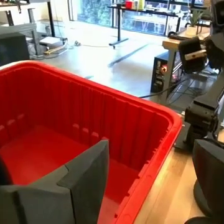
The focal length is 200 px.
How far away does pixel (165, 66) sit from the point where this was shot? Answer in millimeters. approximately 2411mm
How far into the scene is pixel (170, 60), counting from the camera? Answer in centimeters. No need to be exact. approximately 179cm
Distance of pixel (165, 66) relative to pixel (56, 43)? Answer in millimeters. approximately 2638mm
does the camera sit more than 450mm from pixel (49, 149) yes
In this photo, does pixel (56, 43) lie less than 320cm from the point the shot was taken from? no
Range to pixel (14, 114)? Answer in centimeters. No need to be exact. approximately 57cm
